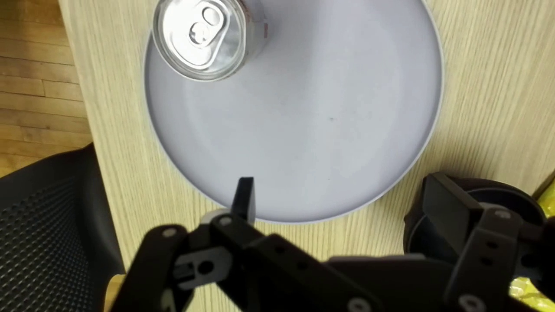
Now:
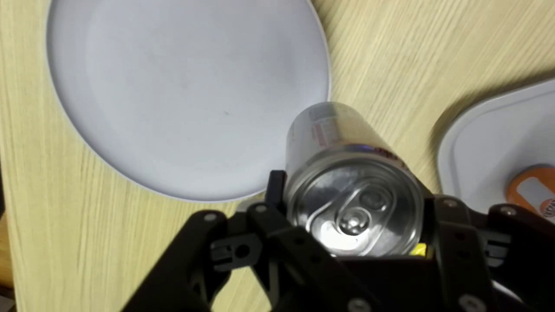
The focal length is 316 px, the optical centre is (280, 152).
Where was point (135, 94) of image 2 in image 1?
[236, 128]
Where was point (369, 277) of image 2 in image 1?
on the gripper
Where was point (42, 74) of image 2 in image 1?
[143, 136]
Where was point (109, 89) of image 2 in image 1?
[210, 131]
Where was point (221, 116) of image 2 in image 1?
[326, 123]
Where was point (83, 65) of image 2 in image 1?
[181, 114]
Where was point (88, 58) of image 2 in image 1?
[185, 106]
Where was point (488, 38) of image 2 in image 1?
out of view
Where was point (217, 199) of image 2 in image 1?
[339, 211]
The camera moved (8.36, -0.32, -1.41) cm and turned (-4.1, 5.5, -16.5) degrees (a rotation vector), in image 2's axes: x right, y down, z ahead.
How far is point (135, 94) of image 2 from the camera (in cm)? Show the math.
Match in image 1: (236, 128)
Lens distortion: small
Corrected for the turn = (236, 128) rotated by (4.1, -5.5, 16.5) degrees = (217, 89)
Shift in x = 217 - 135 = 82 px
Pixels from centre = 217 - 280 = -63 px
Depth = (focal length * move right - pixels from centre * move ahead) / shift = (316 * 8.36 - (-63) * (-1.41)) / 82 = (2641.76 - 88.83) / 82 = 2552.93 / 82 = 31.1 cm
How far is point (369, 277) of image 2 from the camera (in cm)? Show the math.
Match in image 1: it moves with the camera, so can't triangulate
Estimated depth: about 8.8 cm
